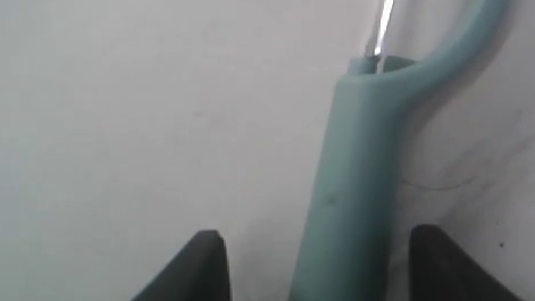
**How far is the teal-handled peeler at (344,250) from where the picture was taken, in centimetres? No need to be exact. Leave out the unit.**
12

